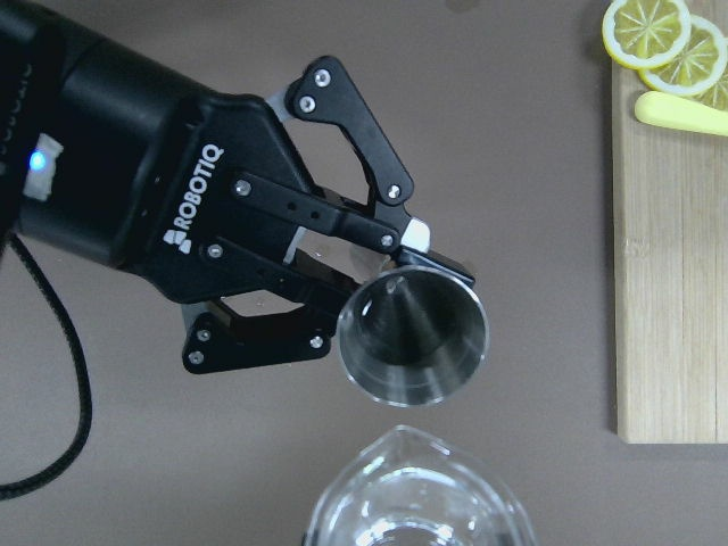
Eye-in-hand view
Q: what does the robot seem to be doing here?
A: it looks like it's making a drink, with a metal cup held over a clear glass container as if pouring into it.
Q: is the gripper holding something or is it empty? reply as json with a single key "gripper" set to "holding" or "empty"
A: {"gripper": "holding"}
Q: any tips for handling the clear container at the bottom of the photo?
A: it looks like glass and could break, so move it gently and don't knock anything against its rim.
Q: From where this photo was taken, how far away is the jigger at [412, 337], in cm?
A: 19.4 centimetres
